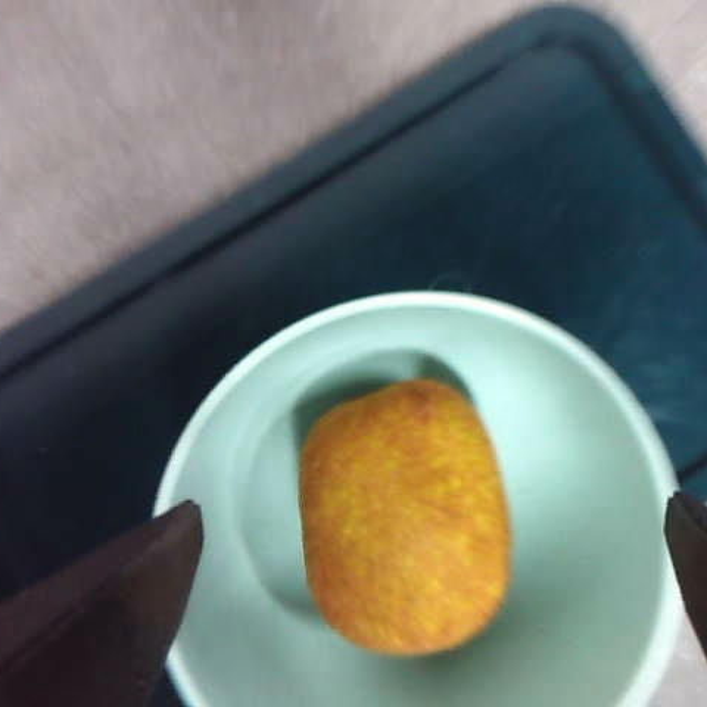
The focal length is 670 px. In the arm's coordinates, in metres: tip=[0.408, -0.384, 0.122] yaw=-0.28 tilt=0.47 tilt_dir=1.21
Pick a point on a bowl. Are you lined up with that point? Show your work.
Bowl: pixel (581, 634)
Spot straight below the gripper: (434, 493)
Error right in the picture: about 0.039 m
Error up in the picture: about -0.038 m
Picture right, in the arm's axes = (cos(yaw), sin(yaw)) = (cos(-0.28), sin(-0.28)) = (0.961, -0.276)
Picture up, in the arm's axes = (-sin(yaw), cos(yaw)) = (0.276, 0.961)
Move = error right * picture right + error up * picture up = 0.039 * (0.961, -0.276) + (-0.038) * (0.276, 0.961) = (0.027, -0.047) m
New position = tip + move = (0.408, -0.384) + (0.027, -0.047) = (0.435, -0.431) m
Distance to move = sqrt(0.027^2 + (-0.047)^2) = 0.054 m
Lined up (within 0.02 m)? 0.054 >= 0.02, so no
